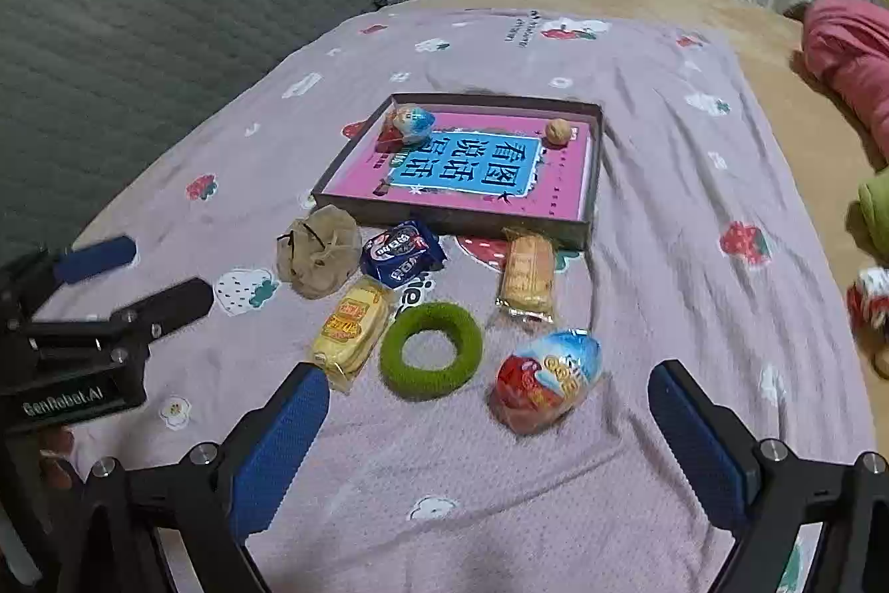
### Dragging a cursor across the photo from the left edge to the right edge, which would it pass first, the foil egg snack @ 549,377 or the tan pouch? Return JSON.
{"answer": "the tan pouch"}

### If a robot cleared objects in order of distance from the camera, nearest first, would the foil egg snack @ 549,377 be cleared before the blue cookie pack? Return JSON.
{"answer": "yes"}

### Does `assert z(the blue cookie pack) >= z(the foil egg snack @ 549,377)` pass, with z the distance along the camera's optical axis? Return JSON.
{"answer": "yes"}

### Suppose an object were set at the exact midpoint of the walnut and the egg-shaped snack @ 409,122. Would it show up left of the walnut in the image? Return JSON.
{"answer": "yes"}

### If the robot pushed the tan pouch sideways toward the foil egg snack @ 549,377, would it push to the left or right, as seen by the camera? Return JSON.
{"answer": "right"}

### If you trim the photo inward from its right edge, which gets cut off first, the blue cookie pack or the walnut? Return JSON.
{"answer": "the walnut"}

